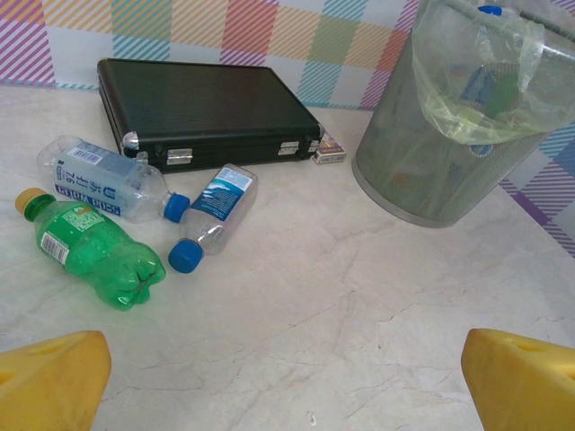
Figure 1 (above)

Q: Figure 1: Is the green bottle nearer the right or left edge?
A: left
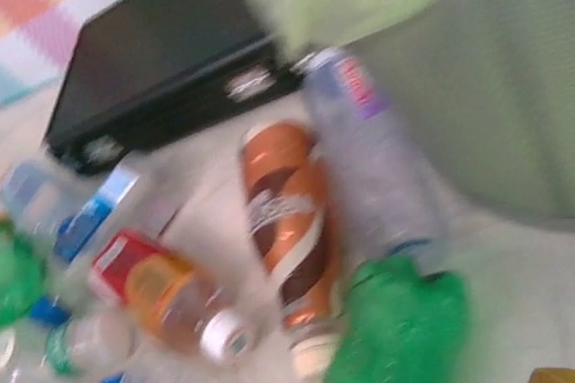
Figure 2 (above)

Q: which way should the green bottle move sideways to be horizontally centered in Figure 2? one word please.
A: right
